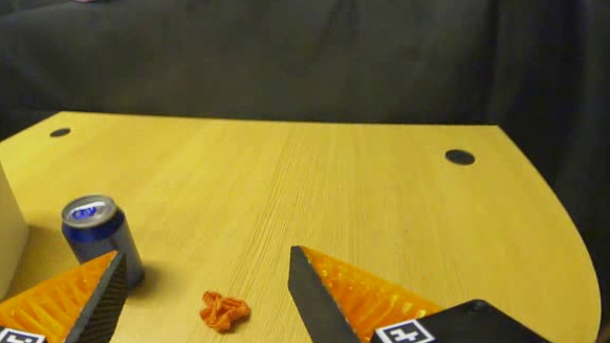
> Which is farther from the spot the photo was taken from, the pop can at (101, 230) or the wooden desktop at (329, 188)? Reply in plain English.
The wooden desktop is farther.
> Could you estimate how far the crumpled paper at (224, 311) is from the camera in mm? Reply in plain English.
About 288 mm.
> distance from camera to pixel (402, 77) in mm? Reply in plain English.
Roughly 701 mm.
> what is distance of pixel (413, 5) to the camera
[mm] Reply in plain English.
Depth: 615 mm.
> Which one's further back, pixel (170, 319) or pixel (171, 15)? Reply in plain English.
Pixel (171, 15) is the farther one.
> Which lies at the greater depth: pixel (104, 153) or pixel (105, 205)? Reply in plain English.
Probably pixel (104, 153).
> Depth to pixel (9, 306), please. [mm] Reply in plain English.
About 72 mm from the camera.
